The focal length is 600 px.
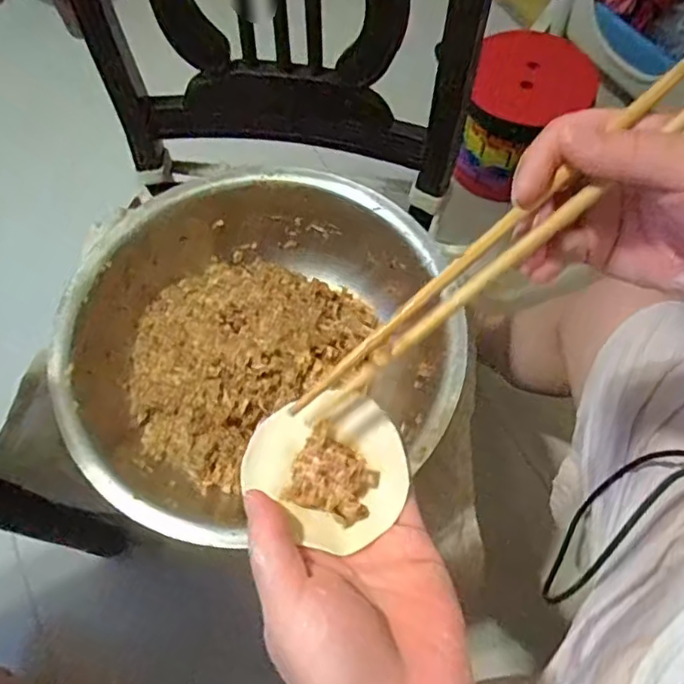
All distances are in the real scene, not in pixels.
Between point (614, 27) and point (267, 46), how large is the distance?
36.51 inches

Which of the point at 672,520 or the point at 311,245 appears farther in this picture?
the point at 311,245

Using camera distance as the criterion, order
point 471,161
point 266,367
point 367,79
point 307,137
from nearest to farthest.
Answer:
point 266,367, point 367,79, point 307,137, point 471,161

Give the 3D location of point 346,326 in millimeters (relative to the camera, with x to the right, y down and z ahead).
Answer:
(4, -15, 574)

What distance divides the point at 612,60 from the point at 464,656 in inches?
51.17

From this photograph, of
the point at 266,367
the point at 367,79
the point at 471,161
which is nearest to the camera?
the point at 266,367

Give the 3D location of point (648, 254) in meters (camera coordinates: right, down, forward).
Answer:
(0.152, -0.043, 0.297)

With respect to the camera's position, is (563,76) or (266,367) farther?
(563,76)

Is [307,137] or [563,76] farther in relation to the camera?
[563,76]

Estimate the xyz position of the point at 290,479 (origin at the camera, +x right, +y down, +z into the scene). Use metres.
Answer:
(-0.025, 0.068, 0.295)

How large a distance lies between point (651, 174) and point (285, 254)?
1.393 feet

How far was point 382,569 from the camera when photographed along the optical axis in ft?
0.913

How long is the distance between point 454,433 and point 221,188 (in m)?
0.322

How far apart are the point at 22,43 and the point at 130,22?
1.257m

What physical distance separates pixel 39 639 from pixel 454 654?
84.7 cm

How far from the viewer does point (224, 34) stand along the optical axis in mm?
609

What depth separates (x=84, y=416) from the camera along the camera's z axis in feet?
1.576

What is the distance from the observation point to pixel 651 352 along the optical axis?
55.1 cm

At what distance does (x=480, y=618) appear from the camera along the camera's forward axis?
900 mm

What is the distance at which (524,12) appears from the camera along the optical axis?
1.470 meters

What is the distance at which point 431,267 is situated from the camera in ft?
1.717

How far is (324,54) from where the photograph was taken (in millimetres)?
605

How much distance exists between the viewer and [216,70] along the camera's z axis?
0.635 metres
